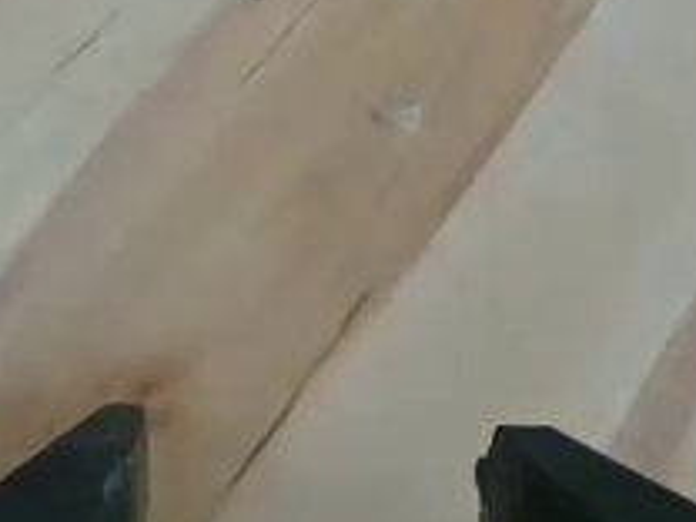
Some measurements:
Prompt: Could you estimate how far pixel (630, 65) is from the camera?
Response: About 0.195 m.

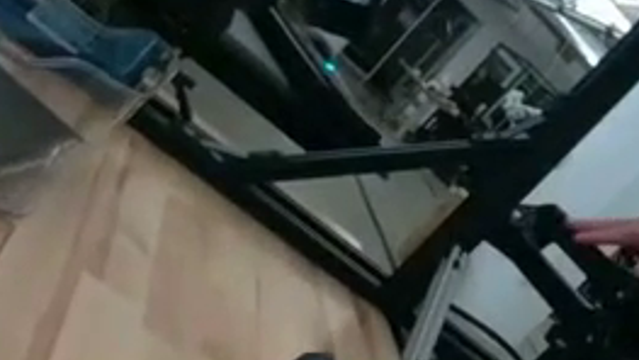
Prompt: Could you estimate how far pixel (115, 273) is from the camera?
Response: About 0.433 m.

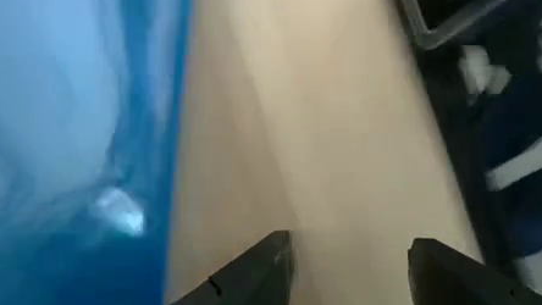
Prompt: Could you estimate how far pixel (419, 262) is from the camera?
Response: About 0.090 m.

